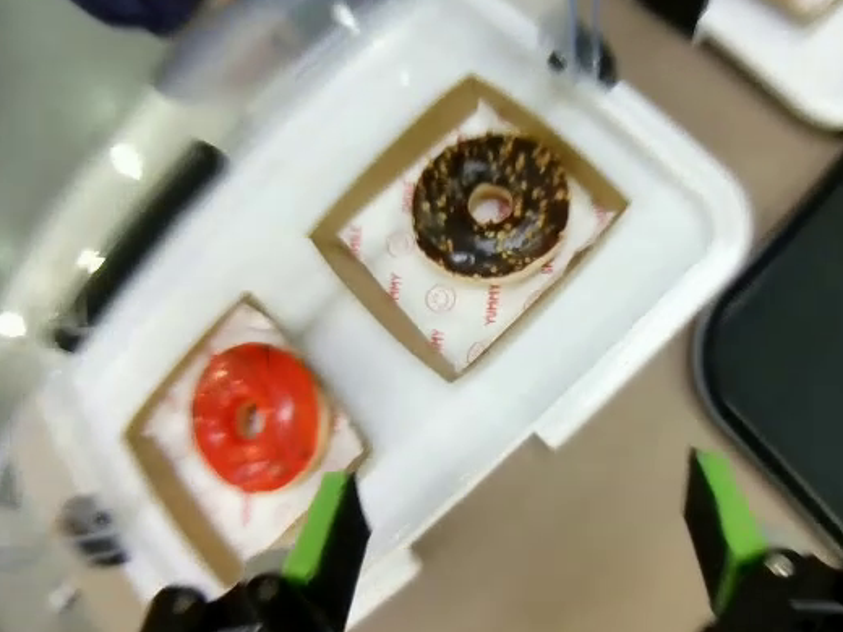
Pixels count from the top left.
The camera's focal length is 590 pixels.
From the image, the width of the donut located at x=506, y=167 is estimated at 9 centimetres.
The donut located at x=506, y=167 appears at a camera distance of 33 centimetres.
